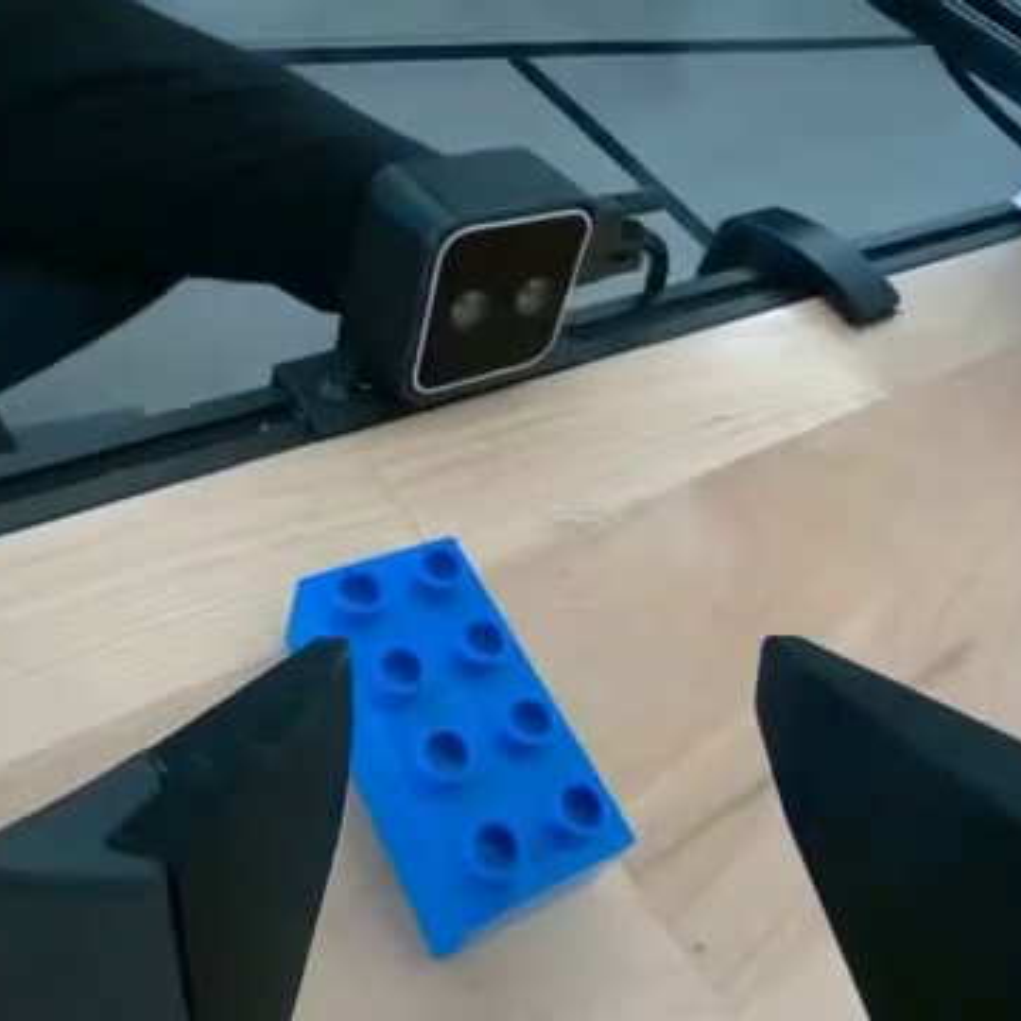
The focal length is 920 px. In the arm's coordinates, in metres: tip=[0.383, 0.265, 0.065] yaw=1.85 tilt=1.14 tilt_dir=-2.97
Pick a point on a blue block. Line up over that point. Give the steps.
Blue block: at (492, 804)
Where the gripper would land: (459, 847)
Gap right in the image ≈ 0.005 m
Gap up in the image ≈ 0.008 m
Image right, in the arm's axes = (cos(yaw), sin(yaw)) = (cos(1.85), sin(1.85)) = (-0.276, 0.961)
Image up, in the arm's axes = (-sin(yaw), cos(yaw)) = (-0.961, -0.276)
Move = gap right × image right + gap up × image up = 0.005 × (-0.276, 0.961) + 0.008 × (-0.961, -0.276) = (-0.009, 0.003) m
New position = tip + move = (0.383, 0.265) + (-0.009, 0.003) = (0.374, 0.268) m
Length of the move = √((-0.009)² + 0.003²) = 0.009 m
Lined up already (within 0.02 m)? 0.009 < 0.02, so yes
